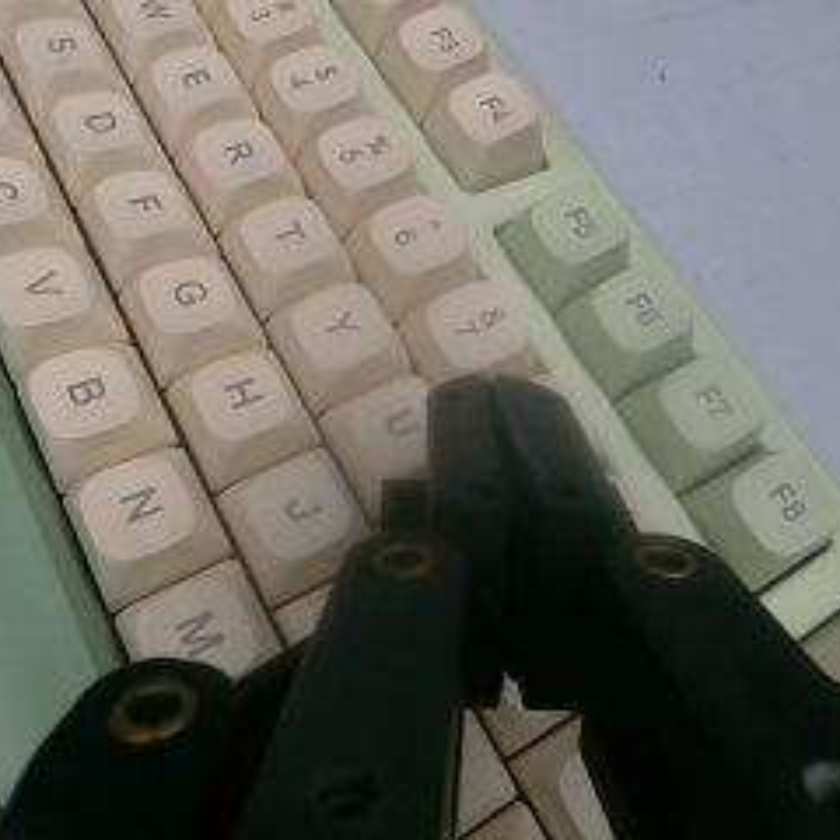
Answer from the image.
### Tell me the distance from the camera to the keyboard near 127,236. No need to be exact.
around 12 cm

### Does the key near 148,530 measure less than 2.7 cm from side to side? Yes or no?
yes

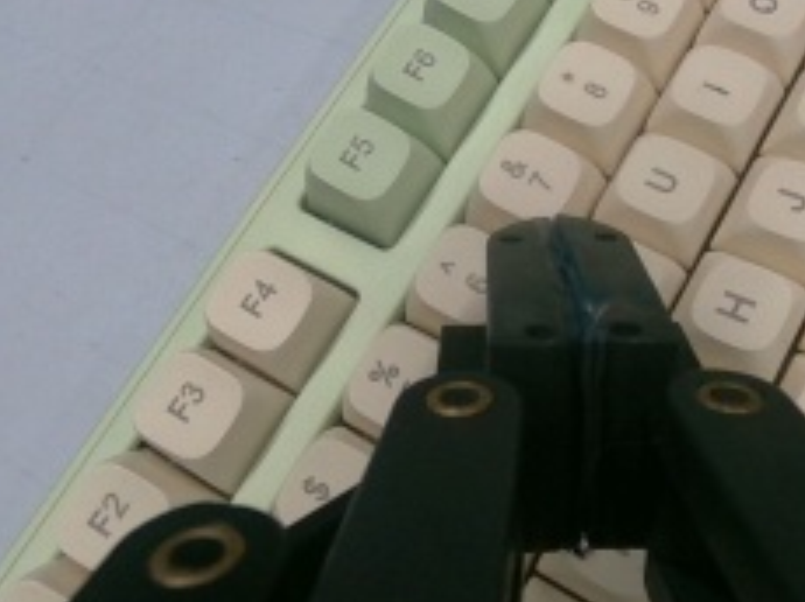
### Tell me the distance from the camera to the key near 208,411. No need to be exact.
around 11 cm

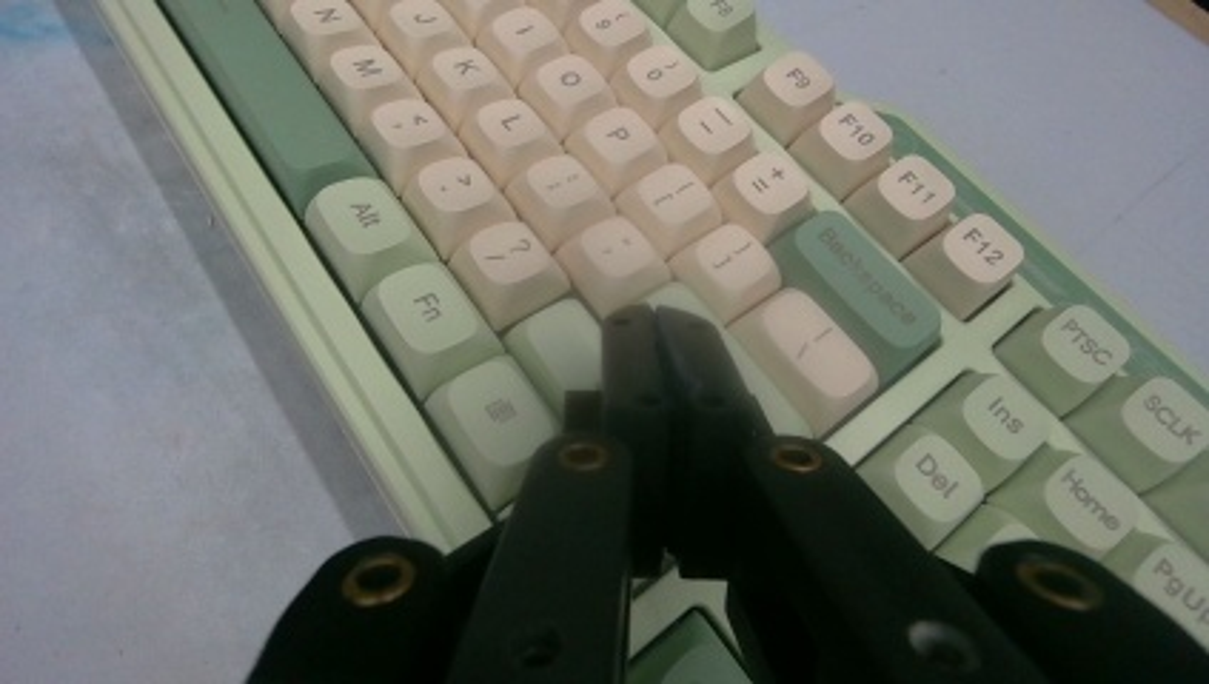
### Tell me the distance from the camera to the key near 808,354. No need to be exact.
around 12 cm

